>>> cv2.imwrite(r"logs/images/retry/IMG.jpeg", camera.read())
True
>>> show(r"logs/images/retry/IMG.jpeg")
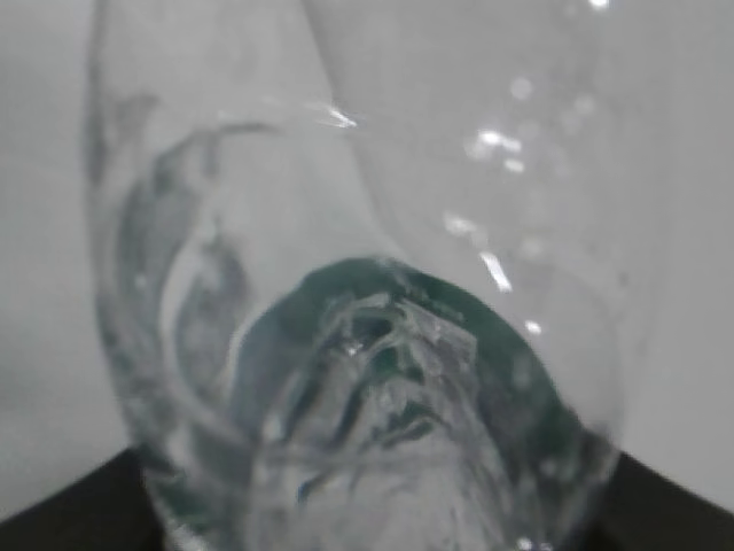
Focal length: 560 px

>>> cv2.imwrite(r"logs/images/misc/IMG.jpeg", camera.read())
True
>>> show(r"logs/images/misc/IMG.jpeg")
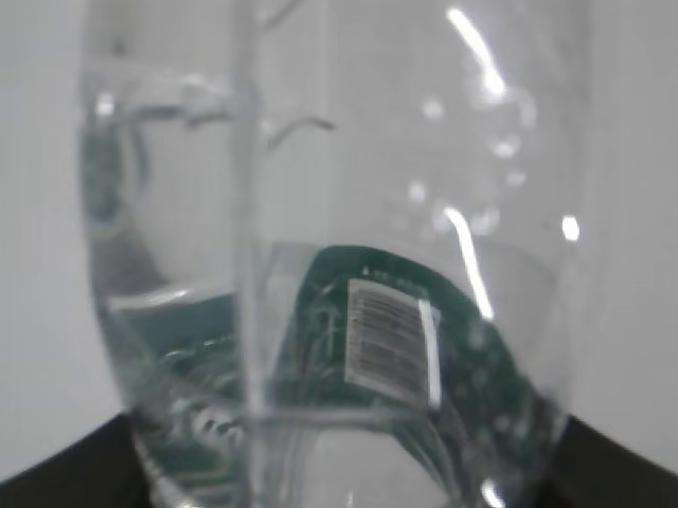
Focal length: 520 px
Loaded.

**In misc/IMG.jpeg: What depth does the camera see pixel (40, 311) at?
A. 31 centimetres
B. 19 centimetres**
A. 31 centimetres

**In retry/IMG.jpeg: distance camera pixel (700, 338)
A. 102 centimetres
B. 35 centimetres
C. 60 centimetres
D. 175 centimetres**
B. 35 centimetres

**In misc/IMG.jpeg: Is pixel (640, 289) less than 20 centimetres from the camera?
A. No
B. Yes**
A. No

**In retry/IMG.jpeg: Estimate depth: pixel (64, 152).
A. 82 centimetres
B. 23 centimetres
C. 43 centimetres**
B. 23 centimetres

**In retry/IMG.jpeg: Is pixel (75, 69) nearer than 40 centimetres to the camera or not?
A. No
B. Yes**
B. Yes

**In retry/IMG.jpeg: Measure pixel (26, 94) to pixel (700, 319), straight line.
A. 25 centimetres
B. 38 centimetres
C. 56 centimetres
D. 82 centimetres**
B. 38 centimetres

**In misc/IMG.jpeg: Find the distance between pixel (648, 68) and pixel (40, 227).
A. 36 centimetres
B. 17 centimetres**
A. 36 centimetres

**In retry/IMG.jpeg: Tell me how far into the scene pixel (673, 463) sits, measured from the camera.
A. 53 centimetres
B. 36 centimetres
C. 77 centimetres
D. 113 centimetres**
B. 36 centimetres

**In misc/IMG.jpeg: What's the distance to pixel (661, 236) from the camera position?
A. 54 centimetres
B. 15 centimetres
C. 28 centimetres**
C. 28 centimetres

